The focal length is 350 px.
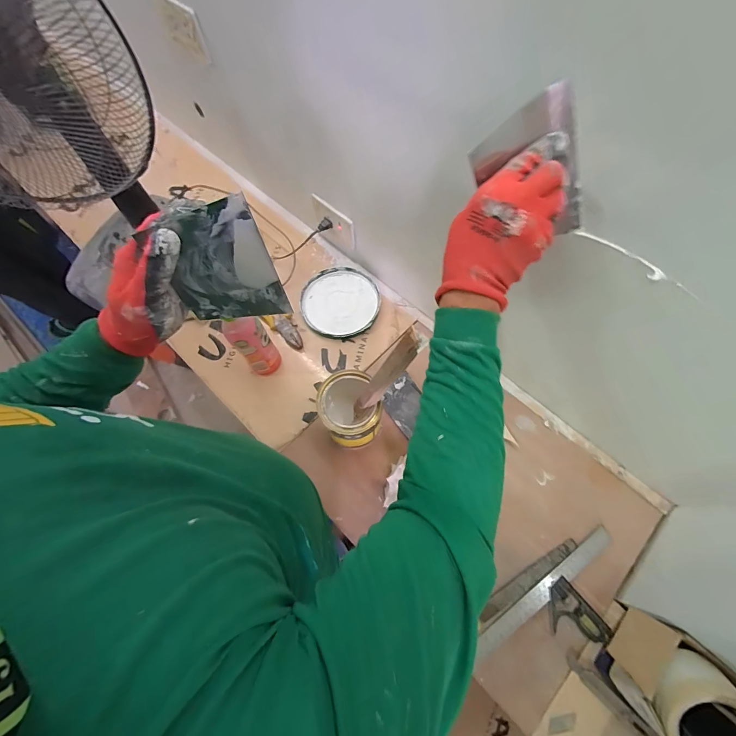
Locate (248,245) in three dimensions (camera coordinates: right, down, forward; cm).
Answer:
(-10.7, -11.0, 31.1)

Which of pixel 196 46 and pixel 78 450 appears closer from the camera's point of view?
pixel 78 450

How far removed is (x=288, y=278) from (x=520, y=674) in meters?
0.822

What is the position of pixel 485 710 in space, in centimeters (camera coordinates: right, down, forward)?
(28.9, 84.3, 85.1)

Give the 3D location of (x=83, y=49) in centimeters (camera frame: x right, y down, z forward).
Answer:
(-39.2, -43.8, 47.6)

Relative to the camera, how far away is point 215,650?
0.154 meters

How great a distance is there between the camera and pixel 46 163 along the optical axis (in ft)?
1.960

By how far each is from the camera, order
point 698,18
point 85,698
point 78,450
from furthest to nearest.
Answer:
point 698,18 → point 78,450 → point 85,698

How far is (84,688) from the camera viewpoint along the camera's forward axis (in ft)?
0.430

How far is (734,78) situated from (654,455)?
53.0 cm

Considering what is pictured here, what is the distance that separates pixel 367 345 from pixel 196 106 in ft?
2.427

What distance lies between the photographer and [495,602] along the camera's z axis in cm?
54.6

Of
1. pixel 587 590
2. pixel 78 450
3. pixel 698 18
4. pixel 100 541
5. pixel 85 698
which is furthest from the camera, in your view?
pixel 587 590

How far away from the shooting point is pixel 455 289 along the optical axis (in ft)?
1.163

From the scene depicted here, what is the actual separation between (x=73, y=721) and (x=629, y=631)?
2.064 feet

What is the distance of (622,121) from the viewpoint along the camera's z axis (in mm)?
477

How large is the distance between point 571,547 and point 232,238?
671 mm

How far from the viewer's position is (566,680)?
50.7 centimetres

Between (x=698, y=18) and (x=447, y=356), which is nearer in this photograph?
(x=447, y=356)

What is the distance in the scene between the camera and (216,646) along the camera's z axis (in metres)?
0.156

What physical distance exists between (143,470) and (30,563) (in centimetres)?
9.7

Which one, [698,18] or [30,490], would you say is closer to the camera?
[30,490]

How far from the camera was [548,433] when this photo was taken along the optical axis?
2.125 ft
